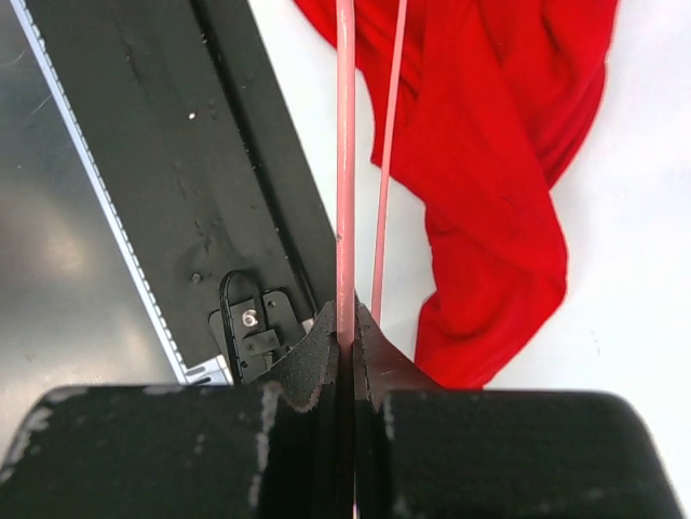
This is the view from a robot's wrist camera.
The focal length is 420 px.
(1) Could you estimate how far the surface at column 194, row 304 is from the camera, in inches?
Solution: ~13.9 inches
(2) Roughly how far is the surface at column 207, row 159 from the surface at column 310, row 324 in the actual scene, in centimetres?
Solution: ~15.8 centimetres
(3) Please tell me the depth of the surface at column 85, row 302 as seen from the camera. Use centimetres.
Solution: ~35.7 centimetres
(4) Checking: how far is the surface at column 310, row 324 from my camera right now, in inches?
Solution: ~14.1 inches
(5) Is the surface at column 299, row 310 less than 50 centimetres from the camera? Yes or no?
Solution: Yes
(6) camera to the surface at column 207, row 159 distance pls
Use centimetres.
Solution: ~33.5 centimetres
